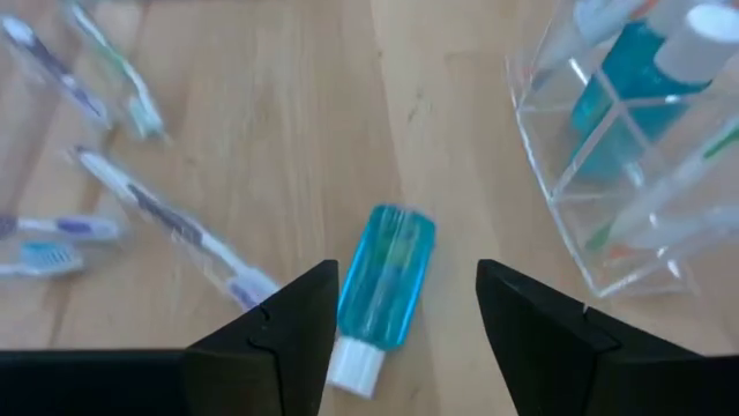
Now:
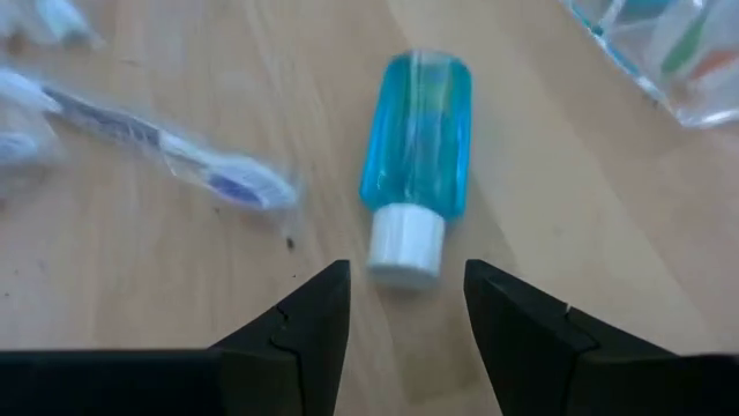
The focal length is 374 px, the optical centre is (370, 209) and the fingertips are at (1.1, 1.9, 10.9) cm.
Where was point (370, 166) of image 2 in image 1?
[345, 290]
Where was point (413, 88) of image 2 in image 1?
[387, 241]
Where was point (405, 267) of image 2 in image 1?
[349, 389]
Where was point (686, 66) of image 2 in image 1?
[600, 250]
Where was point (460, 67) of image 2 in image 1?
[427, 227]
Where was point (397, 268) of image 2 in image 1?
[344, 387]
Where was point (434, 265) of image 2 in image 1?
[368, 390]
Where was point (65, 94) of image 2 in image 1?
[141, 193]
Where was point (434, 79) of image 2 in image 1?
[405, 236]
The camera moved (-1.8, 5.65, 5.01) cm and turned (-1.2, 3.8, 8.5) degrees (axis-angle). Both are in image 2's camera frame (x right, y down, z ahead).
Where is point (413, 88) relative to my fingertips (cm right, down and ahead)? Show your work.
Match in image 1: (387, 241)
Lens distortion: small
Corrected for the turn = (387, 241) rotated by (1.2, -3.8, -8.5) degrees = (366, 232)
Shift in y = 232 - 88 = 144 px
Pixels from centre = 232 - 209 = 23 px
Depth = (focal length * move down - pixels from centre * move ahead) / shift = (374 * 5.65 - 23 * 5.01) / 144 = (2113.1 - 115.23) / 144 = 1997.87 / 144 = 13.9 cm
Right of the camera = (x - centre x) * depth / focal length = (413 - 370) * 13.9 / 374 = 1.6 cm
Down from the camera = (y - centre y) * depth / focal length = (88 - 209) * 13.9 / 374 = -4.5 cm
Offset = (right, down, depth) - fingertips = (1.6, -4.5, 13.9) - (1.1, 1.9, 10.9) = (0.5, -6.4, 3.0) cm
Between the fingers? no
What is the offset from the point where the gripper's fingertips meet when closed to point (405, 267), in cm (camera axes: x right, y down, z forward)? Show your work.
Match in image 1: (349, 389)
Lens distortion: small
Corrected for the turn = (349, 389) rotated by (1.2, -3.8, -8.5) degrees = (351, 383)
Shift in y = 383 - 267 = 116 px
Pixels from centre = 383 - 209 = 174 px
Depth = (focal length * move down - pixels from centre * move ahead) / shift = (374 * 5.65 - 174 * 5.01) / 116 = (2113.1 - 871.74) / 116 = 1241.36 / 116 = 10.7 cm
Right of the camera = (x - centre x) * depth / focal length = (405 - 370) * 10.7 / 374 = 1.0 cm
Down from the camera = (y - centre y) * depth / focal length = (267 - 209) * 10.7 / 374 = 1.7 cm
Offset = (right, down, depth) - fingertips = (1.0, 1.7, 10.7) - (1.1, 1.9, 10.9) = (-0.1, -0.2, -0.2) cm
Between the fingers? yes
